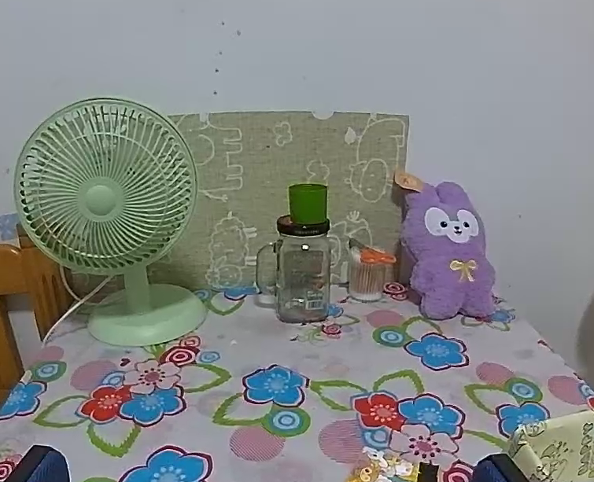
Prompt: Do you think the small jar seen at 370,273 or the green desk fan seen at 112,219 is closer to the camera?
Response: The green desk fan.

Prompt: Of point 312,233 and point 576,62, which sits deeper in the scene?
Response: Point 576,62.

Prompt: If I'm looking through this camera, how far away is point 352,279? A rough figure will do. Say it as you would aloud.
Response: Seventy-five centimetres.

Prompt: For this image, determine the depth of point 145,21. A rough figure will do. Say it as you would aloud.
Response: Sixty-six centimetres.

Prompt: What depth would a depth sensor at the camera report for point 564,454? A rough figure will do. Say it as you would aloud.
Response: Thirty-one centimetres.

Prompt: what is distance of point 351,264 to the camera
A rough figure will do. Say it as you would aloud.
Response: Seventy-four centimetres.

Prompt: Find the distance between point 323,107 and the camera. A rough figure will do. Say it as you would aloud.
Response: Seventy-three centimetres.

